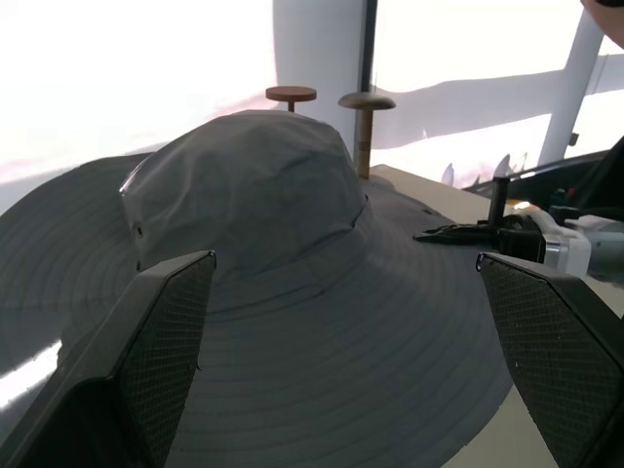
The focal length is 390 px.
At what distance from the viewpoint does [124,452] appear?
6.2 cm

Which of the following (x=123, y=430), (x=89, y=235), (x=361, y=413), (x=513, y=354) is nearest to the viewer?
(x=123, y=430)

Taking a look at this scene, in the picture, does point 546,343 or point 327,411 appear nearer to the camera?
point 546,343

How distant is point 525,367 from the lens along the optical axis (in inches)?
3.35

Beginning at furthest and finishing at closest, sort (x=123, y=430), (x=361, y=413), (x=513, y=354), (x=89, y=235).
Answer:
(x=89, y=235) > (x=361, y=413) > (x=513, y=354) > (x=123, y=430)

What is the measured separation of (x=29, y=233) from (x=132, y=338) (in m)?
0.191

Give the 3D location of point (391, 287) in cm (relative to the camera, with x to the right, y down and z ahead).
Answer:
(4.3, 2.8, 21.1)

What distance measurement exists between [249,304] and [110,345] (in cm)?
12.7

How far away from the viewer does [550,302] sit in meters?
0.074

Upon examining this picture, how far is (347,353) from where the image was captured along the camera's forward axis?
0.171m

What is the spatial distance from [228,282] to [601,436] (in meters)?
0.158

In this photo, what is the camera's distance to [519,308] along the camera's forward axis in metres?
0.087

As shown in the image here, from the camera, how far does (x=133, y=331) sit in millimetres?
62

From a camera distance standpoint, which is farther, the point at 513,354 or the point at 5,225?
the point at 5,225

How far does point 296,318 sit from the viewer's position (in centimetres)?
18.4

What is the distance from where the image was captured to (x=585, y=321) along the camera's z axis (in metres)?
0.065

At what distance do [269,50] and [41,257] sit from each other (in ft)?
2.538

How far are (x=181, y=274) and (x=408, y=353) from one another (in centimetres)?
13.0

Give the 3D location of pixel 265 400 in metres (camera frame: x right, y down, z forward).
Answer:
(-0.019, 0.067, 0.156)

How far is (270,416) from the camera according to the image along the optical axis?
0.493 ft

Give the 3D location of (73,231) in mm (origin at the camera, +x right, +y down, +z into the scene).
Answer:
(-134, -2, 214)

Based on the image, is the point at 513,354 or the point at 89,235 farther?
the point at 89,235
